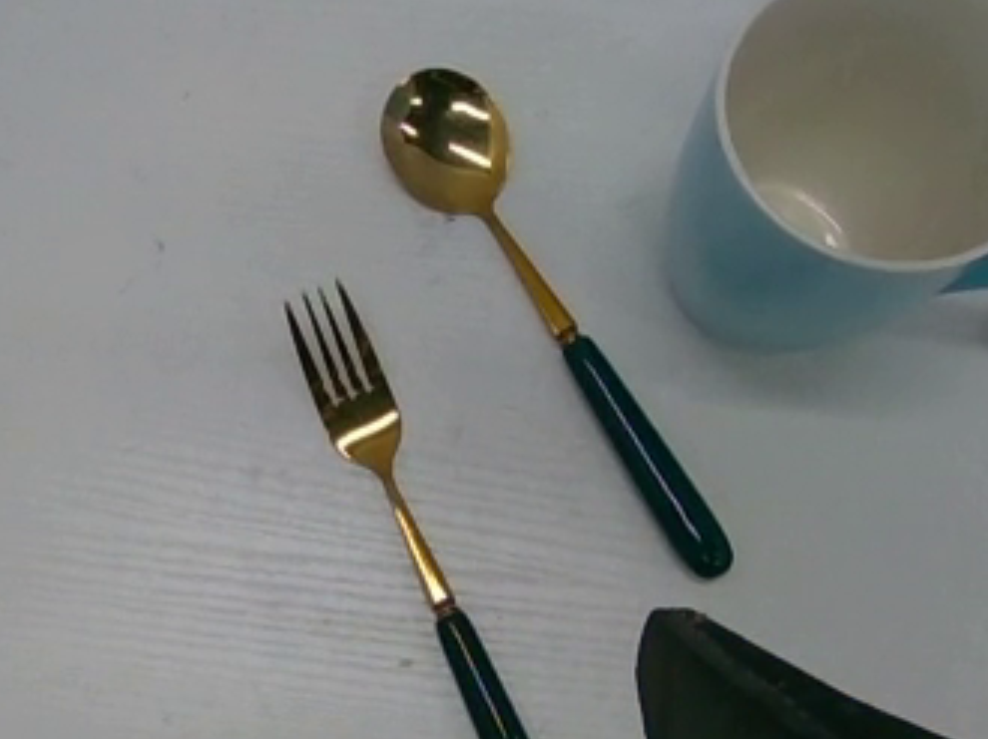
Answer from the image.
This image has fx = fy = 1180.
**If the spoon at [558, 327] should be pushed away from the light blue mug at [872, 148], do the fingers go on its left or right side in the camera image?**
right

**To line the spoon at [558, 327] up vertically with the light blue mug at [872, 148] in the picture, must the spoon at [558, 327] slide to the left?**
no

